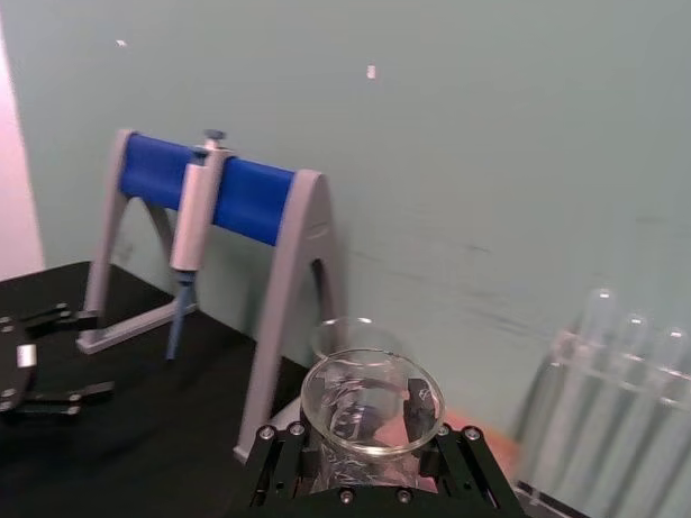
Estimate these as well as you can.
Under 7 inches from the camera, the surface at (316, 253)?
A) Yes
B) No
B)
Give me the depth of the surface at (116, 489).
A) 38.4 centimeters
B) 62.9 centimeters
A)
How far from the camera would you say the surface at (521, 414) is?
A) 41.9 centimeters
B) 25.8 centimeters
A)
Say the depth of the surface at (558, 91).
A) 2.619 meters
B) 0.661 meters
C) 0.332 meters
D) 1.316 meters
C)
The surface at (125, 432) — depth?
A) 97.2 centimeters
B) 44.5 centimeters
B)
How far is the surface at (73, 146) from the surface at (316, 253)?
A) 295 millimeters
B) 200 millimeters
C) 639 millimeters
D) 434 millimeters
C)
